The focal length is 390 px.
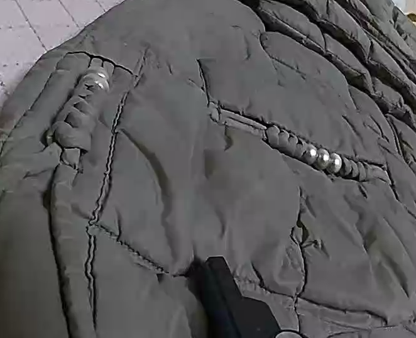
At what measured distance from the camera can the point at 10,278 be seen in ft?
0.263

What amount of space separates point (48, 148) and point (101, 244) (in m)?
0.036

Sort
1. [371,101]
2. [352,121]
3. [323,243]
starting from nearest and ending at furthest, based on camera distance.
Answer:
[323,243] → [352,121] → [371,101]

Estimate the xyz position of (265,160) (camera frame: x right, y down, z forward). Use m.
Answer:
(0.026, -0.004, 0.171)

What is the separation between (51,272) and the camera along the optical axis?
3.33 inches

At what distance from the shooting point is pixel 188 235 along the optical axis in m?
0.120

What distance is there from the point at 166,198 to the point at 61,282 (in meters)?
0.049

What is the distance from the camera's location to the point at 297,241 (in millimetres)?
150

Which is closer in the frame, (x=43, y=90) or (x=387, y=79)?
(x=43, y=90)

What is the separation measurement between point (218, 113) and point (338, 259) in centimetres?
8.6

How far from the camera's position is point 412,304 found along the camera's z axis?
160 mm

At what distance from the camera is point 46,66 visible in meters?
0.145

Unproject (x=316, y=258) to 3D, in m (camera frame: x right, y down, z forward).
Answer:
(0.045, 0.035, 0.149)

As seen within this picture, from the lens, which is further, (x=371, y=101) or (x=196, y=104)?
(x=371, y=101)

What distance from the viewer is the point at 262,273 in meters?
0.132

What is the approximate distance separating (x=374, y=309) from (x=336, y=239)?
0.036 metres

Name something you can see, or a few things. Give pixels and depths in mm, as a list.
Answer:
- grey-green quilted jacket [259,156]: 171 mm

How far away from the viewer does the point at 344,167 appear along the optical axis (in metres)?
0.210
